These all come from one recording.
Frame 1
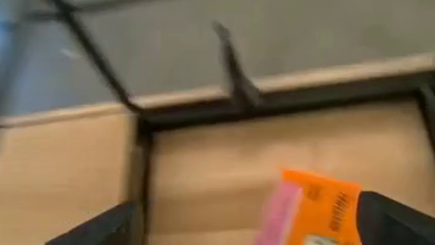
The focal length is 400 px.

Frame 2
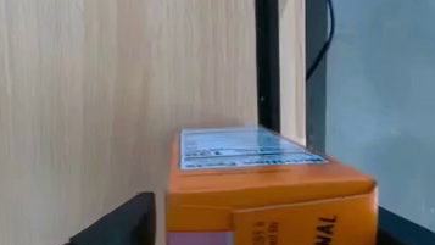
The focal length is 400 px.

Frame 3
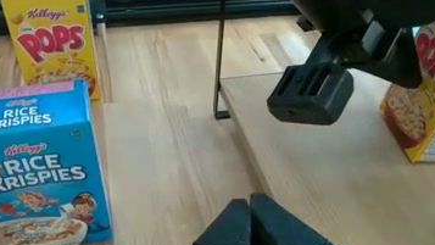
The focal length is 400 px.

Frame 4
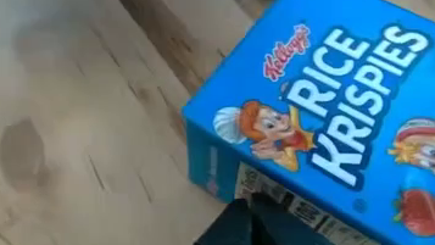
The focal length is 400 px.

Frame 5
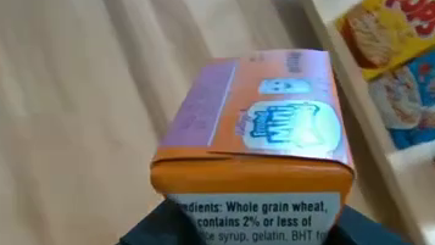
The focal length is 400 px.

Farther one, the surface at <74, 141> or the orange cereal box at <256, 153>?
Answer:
surface at <74, 141>
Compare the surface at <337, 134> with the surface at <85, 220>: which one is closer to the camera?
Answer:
surface at <337, 134>
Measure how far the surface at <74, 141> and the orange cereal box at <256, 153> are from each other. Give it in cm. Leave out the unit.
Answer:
18.9
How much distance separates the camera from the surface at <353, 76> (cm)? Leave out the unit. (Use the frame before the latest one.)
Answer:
10.9
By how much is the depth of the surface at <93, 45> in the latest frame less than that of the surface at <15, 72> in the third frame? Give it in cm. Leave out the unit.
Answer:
18.5
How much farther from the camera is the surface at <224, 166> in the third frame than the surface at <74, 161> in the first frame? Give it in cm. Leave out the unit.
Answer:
5.7
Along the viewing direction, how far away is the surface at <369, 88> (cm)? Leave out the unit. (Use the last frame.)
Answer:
40.5
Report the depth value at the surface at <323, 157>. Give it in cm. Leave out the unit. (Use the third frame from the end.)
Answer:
32.3
